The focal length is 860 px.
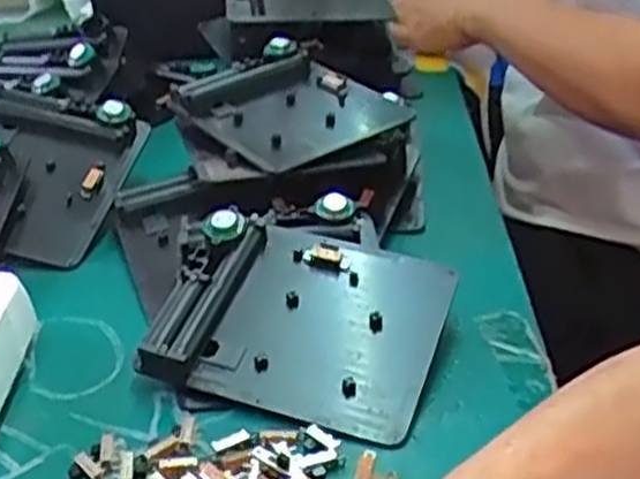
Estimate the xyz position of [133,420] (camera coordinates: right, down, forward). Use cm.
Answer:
(-8.5, 8.3, 39.0)

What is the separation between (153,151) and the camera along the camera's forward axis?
60.1 centimetres

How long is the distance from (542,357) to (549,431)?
0.507 feet

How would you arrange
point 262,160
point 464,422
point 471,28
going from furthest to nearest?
1. point 471,28
2. point 262,160
3. point 464,422

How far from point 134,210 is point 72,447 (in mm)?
186

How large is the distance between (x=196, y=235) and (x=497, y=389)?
177 mm

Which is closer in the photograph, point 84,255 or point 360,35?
point 84,255

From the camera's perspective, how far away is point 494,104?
0.927 m

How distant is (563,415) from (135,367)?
211mm

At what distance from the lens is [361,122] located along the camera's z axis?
0.554m

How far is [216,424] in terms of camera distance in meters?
0.383

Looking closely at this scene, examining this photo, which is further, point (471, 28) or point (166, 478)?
point (471, 28)

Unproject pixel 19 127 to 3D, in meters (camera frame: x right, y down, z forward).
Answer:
(-0.204, -0.076, 0.578)

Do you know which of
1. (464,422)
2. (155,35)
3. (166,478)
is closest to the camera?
(166,478)

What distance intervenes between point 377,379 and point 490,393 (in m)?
0.054

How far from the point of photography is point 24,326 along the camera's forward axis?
41.9 cm

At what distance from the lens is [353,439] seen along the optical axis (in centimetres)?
37.6

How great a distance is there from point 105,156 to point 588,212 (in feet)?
1.489

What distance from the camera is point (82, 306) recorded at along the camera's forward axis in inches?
18.44

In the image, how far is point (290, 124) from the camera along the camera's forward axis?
537mm

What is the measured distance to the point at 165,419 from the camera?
38.9 centimetres

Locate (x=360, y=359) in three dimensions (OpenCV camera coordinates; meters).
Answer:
(0.019, 0.056, 0.401)

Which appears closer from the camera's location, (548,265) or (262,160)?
(262,160)
